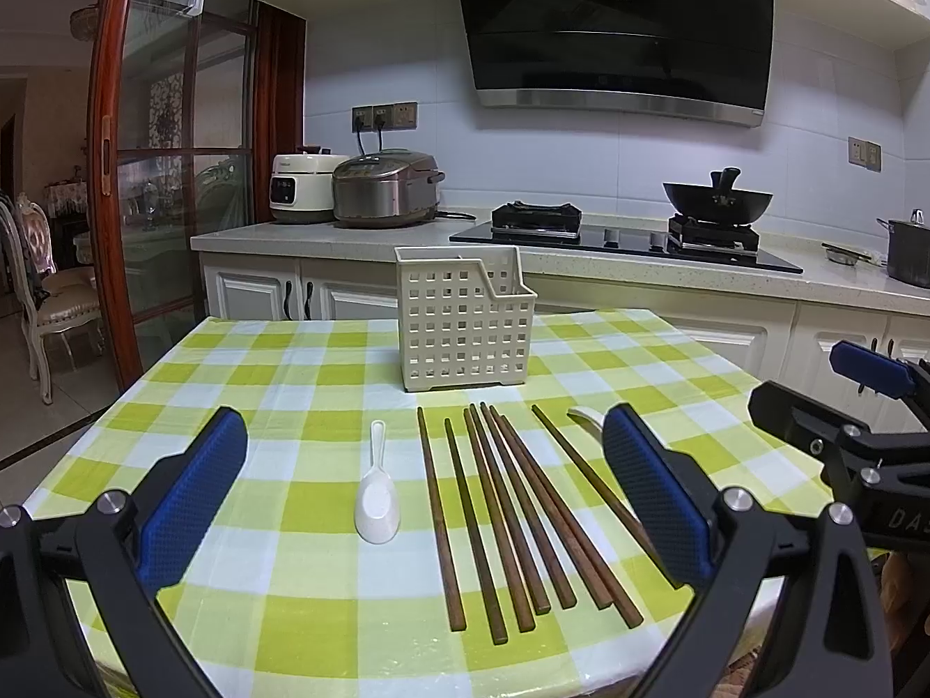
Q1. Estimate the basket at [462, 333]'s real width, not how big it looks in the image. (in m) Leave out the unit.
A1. 0.146

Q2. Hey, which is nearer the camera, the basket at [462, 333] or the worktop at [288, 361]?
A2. basket

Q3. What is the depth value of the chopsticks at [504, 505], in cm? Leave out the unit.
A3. 28.8

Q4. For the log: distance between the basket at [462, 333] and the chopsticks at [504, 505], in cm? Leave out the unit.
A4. 20.3

